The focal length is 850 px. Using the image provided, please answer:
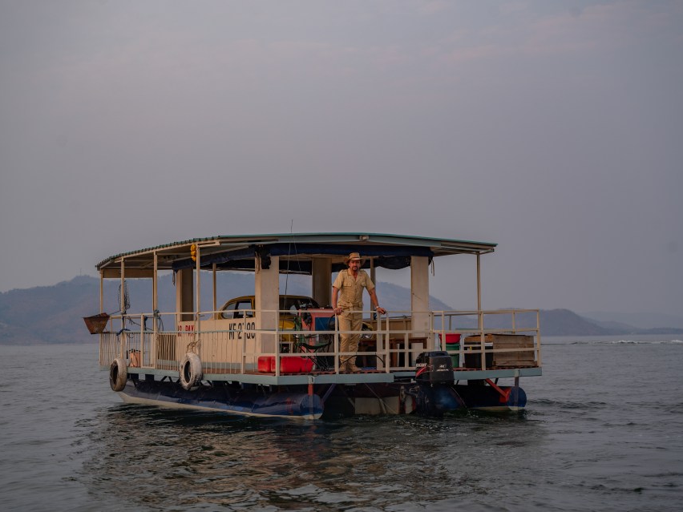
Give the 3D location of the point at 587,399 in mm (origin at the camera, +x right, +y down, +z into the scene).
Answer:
(8053, 4705, 27672)

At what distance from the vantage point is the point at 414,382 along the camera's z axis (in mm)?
17900

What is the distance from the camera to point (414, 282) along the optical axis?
1998 cm

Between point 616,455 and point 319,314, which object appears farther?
point 319,314

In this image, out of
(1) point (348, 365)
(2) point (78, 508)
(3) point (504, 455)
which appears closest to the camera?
(2) point (78, 508)

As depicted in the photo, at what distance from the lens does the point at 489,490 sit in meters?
11.4

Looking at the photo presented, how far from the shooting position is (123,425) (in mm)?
19707

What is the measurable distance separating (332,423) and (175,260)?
8.82 m

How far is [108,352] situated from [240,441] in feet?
32.8

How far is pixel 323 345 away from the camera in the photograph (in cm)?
1695

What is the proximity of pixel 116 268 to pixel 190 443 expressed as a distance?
35.6 feet

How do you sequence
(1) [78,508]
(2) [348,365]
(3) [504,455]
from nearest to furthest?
1. (1) [78,508]
2. (3) [504,455]
3. (2) [348,365]

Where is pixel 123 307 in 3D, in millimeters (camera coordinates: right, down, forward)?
(-5918, 1396, 23007)

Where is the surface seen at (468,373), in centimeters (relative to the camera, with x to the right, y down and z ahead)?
(265, 246, 1761)

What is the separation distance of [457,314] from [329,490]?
24.2 feet

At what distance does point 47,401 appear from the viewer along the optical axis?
30478mm

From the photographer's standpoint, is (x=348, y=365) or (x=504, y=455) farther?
(x=348, y=365)

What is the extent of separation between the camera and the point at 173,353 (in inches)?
822

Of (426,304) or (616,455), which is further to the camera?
(426,304)

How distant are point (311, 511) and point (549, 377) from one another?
35.8 m

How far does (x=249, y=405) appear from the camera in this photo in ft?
56.7

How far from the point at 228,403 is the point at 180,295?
21.0 feet

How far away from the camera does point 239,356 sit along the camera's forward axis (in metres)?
18.5
